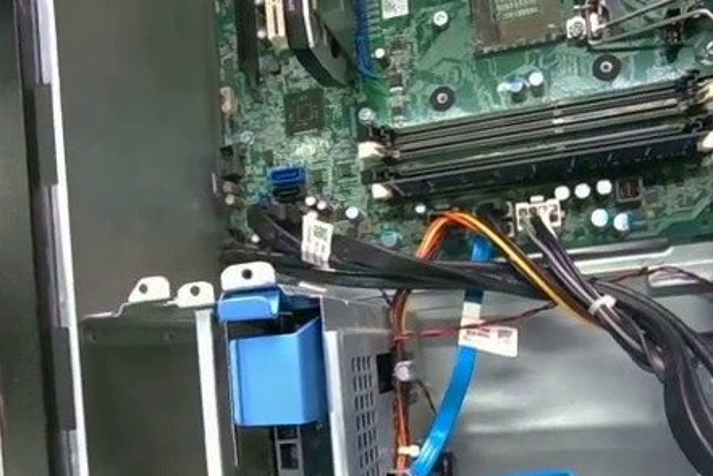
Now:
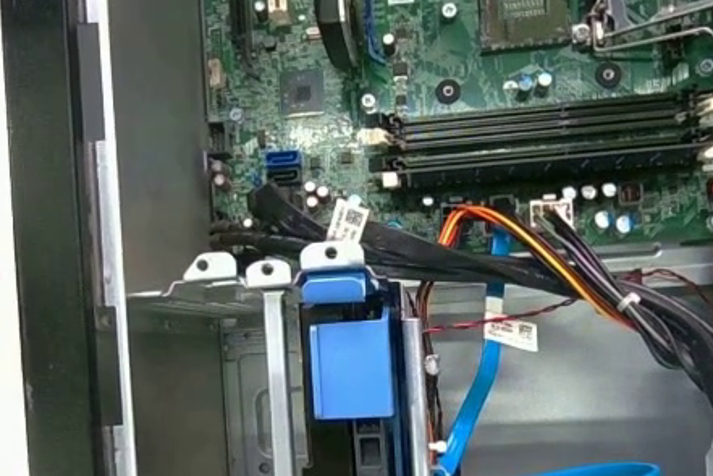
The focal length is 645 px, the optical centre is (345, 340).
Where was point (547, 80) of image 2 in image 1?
[538, 79]
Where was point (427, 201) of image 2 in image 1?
[420, 209]
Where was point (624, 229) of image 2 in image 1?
[623, 227]
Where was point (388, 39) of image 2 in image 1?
[380, 53]
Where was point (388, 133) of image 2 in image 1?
[380, 145]
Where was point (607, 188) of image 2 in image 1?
[601, 186]
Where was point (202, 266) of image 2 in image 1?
[143, 289]
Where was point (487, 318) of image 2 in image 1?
[463, 324]
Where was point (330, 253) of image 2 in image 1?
[246, 274]
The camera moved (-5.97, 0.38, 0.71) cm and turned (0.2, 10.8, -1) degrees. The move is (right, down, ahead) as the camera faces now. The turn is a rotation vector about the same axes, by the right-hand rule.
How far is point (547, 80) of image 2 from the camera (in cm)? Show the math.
Same point in image 1: (538, 79)
Lens distortion: small
Without the rotation = (538, 79) rotated by (-0.2, -10.8, 1) degrees = (415, 94)
Parallax in x = 415 - 547 = -132 px
Pixels from centre = 415 - 345 = 70 px
Depth = (focal length * move right - pixels from centre * move ahead) / parallax = (645 * (-5.97) - 70 * 0.71) / (-132) = (-3850.65 - 49.7) / (-132) = -3900.35 / (-132) = 29.5 cm
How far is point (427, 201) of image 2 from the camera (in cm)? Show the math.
Same point in image 1: (420, 209)
Lens distortion: small
Without the rotation = (420, 209) rotated by (-0.2, -10.8, 1) degrees = (300, 212)
Parallax in x = 300 - 427 = -127 px
Pixels from centre = 300 - 345 = -45 px
Depth = (focal length * move right - pixels from centre * move ahead) / parallax = (645 * (-5.97) - (-45) * 0.71) / (-127) = (-3850.65 - (-31.95)) / (-127) = -3818.7 / (-127) = 30.1 cm
